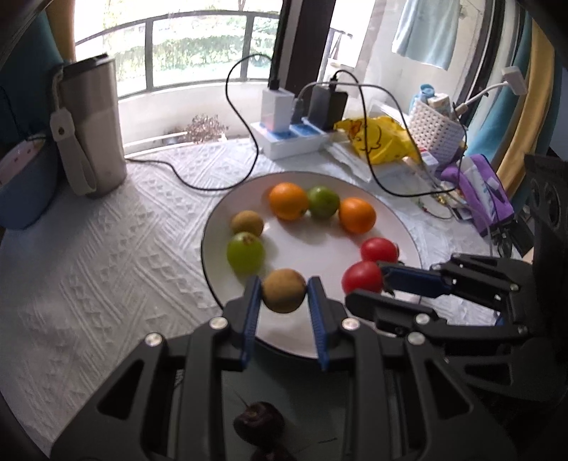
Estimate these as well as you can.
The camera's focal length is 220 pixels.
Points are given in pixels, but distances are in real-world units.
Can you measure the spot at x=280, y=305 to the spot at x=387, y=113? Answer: 2.281 meters
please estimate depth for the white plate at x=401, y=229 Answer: 0.184 meters
